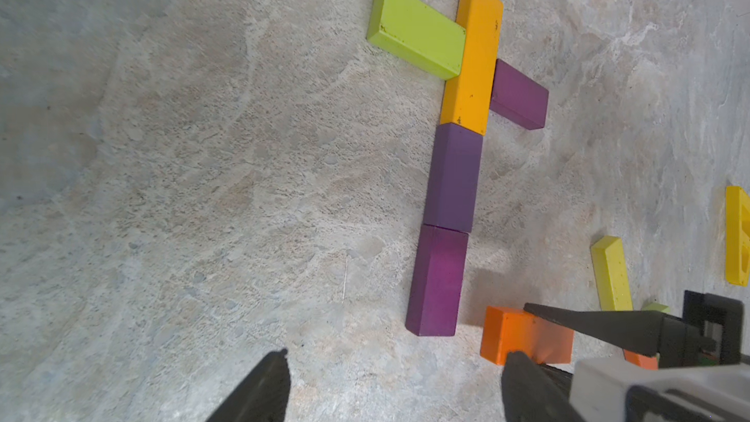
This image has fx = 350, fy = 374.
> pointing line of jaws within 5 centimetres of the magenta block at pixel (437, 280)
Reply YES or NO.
NO
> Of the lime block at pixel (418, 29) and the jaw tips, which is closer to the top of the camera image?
The lime block at pixel (418, 29) is nearer the top of the camera image than the jaw tips.
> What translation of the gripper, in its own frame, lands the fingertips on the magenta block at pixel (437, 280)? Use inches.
Go 0.9 inches to the right, 2.3 inches down and 3.5 inches forward.
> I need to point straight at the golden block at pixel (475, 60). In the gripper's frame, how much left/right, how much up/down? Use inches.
The in-plane displacement from the gripper axis to the golden block at pixel (475, 60) amounts to 1.9 inches to the right and 1.7 inches up.
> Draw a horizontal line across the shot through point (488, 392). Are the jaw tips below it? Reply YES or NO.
NO.
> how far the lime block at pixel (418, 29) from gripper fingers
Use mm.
162 millimetres, roughly.
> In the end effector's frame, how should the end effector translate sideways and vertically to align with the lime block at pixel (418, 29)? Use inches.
Aligning the claw with the lime block at pixel (418, 29) in the gripper's own frame takes 0.4 inches to the right and 2.5 inches up.
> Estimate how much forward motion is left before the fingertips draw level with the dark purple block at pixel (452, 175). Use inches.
About 4.9 inches.
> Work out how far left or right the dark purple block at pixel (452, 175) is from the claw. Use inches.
Just about 1.3 inches to the right.
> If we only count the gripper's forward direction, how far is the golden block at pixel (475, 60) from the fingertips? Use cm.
About 16.5 centimetres along the axis.
